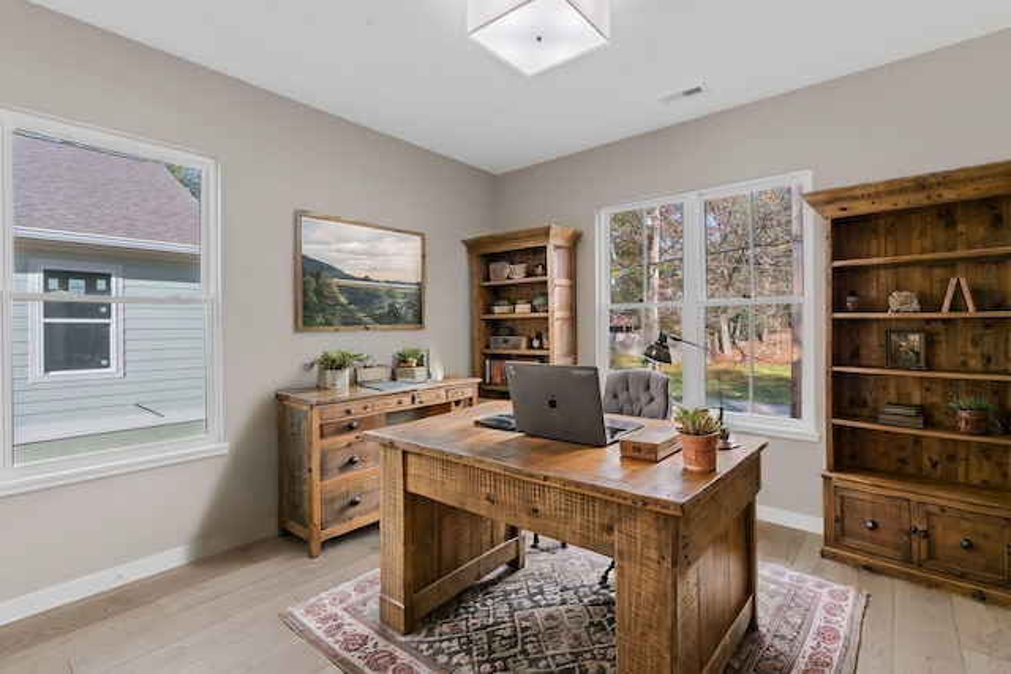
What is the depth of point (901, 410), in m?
2.727
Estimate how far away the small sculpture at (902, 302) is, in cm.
266.2
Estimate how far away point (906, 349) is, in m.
2.730
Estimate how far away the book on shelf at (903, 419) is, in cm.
270.0
